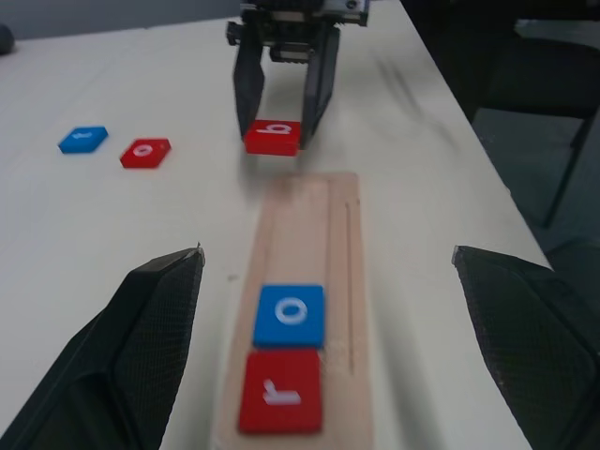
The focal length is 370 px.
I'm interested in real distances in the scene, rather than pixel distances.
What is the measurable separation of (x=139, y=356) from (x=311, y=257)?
131mm

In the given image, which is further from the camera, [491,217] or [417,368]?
[491,217]

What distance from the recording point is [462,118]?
28.8cm

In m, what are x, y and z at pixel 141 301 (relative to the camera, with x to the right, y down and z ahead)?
(-0.031, 0.014, 0.071)

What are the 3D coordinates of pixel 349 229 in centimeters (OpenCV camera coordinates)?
(2.7, 0.1, 20.4)

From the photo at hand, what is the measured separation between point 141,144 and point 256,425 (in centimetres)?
23.9

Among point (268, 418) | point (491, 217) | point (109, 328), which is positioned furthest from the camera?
point (491, 217)

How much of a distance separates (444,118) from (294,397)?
0.244 meters

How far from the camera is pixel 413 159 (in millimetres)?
254

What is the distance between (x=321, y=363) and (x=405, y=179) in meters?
0.138

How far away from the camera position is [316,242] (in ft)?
0.655

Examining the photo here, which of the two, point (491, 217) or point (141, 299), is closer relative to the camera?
point (141, 299)

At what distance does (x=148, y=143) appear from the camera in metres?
0.292

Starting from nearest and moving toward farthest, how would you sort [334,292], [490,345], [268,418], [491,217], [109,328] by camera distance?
[109,328], [490,345], [268,418], [334,292], [491,217]

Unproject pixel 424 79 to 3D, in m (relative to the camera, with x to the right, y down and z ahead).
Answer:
(0.117, -0.139, 0.345)

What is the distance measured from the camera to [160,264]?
0.086 m

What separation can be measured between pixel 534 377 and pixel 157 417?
74mm

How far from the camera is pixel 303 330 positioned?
156mm

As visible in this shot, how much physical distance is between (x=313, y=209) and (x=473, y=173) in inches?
4.31

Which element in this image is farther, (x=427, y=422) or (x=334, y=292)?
(x=334, y=292)

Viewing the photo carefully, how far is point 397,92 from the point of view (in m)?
0.329

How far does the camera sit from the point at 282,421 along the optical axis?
13.1 cm

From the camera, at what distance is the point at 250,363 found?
0.147m
